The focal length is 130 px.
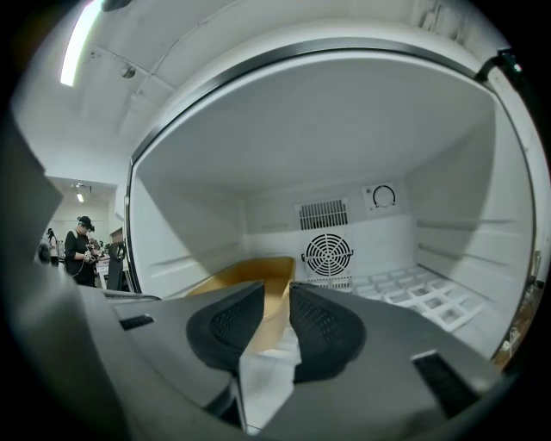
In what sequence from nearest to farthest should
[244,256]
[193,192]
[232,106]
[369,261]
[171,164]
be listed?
[232,106] → [171,164] → [193,192] → [369,261] → [244,256]

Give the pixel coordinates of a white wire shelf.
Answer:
(413,302)

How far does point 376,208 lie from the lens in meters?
0.20

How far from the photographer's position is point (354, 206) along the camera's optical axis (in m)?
0.21

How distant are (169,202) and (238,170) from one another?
92 millimetres

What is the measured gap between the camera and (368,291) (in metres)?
0.15

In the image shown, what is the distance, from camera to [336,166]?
16.1cm

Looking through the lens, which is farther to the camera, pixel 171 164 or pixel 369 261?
pixel 369 261

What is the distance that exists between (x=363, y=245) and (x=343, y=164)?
14.5cm

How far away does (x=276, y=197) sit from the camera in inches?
10.06

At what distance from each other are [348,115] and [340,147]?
0.04 metres

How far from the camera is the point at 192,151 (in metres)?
0.10

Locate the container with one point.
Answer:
[250,276]

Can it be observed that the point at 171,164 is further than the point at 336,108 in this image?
Yes

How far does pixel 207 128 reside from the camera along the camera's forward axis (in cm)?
7.6

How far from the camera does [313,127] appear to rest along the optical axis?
0.09 metres

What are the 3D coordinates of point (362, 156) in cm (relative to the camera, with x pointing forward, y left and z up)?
(13.1, -10.4, 7.5)

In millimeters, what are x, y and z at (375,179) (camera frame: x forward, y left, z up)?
(196, -179, 69)

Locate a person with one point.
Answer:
(84, 245)

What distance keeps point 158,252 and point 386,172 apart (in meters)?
0.34
